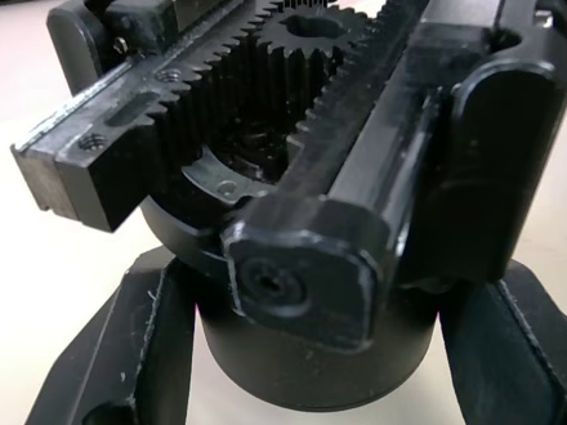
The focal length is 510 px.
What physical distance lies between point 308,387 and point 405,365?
0.058 ft

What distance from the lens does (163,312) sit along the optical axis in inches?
2.69

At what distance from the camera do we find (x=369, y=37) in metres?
0.069

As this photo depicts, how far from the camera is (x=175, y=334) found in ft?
0.240

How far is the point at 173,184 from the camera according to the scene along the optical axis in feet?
0.222

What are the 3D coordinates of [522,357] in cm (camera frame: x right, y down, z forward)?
(3.0, 1.8, 6.4)

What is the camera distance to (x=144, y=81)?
2.52 inches

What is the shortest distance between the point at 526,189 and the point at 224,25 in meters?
0.046

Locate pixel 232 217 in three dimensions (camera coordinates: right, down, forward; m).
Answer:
(-0.006, 0.001, 0.063)

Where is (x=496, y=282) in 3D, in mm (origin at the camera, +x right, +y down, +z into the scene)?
(30, 10, 71)

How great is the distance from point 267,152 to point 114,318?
0.031 metres

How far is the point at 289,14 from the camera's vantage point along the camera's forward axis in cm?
7.6

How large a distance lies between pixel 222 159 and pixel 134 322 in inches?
0.99

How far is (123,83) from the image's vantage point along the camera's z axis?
0.064 m

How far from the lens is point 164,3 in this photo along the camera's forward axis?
0.218ft

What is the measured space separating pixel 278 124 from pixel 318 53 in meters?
0.012

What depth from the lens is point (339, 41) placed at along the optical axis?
0.233 ft

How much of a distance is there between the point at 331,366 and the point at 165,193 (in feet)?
0.123
